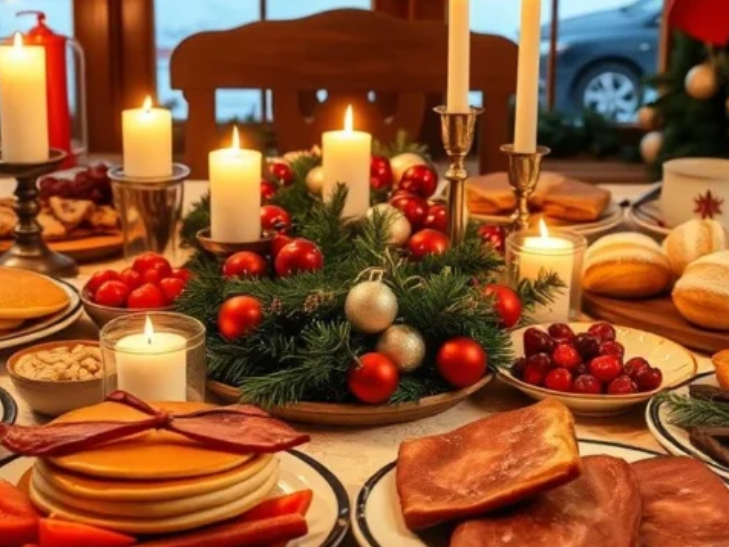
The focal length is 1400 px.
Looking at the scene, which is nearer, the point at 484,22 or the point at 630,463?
the point at 630,463

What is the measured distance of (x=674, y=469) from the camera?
1.05 meters

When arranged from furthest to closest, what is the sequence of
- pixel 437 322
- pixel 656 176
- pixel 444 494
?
pixel 656 176
pixel 437 322
pixel 444 494

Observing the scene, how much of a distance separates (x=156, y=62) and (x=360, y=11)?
125 centimetres

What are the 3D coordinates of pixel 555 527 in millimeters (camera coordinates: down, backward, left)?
(168, -934, -126)

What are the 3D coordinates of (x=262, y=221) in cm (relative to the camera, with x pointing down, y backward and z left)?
(-6, -152, 11)

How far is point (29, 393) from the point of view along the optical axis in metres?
1.20

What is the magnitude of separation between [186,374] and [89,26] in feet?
7.73

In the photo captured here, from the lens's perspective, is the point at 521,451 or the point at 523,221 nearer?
the point at 521,451

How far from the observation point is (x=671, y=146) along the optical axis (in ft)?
10.2

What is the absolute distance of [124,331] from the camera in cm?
117

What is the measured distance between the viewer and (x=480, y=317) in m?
1.24

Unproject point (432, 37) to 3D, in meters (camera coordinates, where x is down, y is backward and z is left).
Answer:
(-0.39, -2.28, -0.11)

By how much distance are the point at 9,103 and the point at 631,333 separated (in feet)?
2.40

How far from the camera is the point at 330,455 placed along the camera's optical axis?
3.82 ft

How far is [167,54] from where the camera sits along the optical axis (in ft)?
11.3

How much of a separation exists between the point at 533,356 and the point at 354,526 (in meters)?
0.35

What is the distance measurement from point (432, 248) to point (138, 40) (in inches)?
84.8

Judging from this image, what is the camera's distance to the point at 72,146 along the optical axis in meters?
1.92

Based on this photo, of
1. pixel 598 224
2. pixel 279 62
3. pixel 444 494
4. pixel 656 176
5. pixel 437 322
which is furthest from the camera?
pixel 656 176

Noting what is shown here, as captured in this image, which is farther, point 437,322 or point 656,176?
point 656,176

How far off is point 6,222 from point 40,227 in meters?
0.12

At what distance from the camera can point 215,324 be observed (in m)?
1.29
